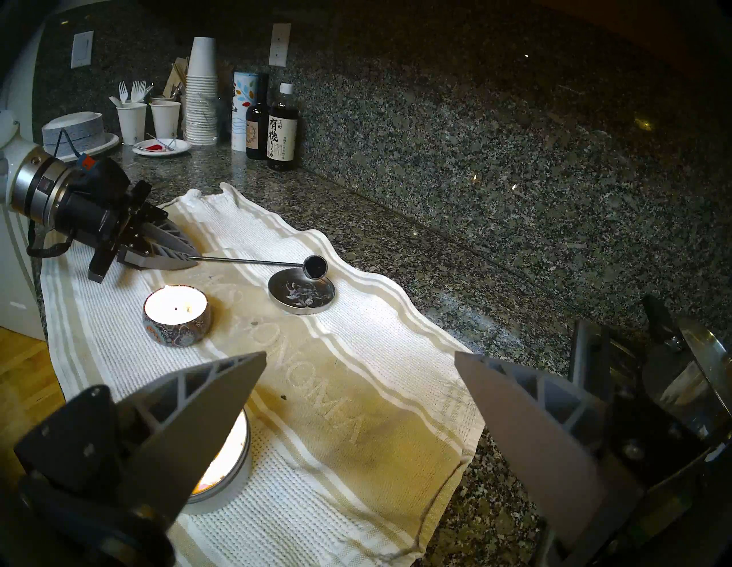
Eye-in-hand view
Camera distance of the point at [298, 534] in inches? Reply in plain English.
6.2 inches.
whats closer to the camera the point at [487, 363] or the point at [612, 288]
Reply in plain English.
The point at [487, 363] is nearer.
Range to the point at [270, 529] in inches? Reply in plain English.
6.1 inches from the camera.
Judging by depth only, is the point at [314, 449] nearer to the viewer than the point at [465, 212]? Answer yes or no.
Yes
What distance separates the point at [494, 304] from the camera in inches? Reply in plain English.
I'd estimate 17.1 inches.
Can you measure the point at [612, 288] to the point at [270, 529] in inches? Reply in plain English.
23.3 inches or so.
